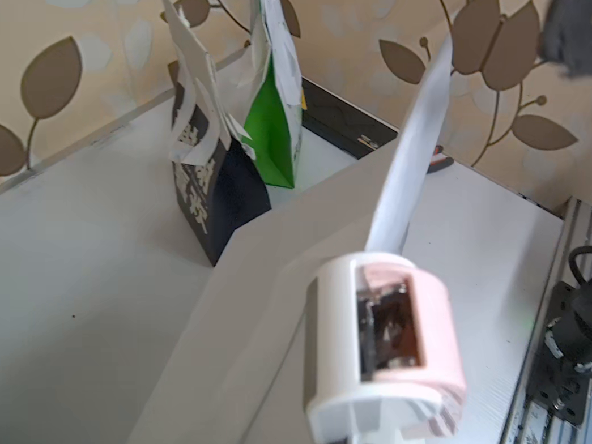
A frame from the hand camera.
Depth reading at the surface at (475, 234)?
0.575 m
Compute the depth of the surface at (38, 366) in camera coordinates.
0.434 m
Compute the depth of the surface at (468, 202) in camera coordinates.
0.618 m
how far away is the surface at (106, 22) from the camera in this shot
0.627 m
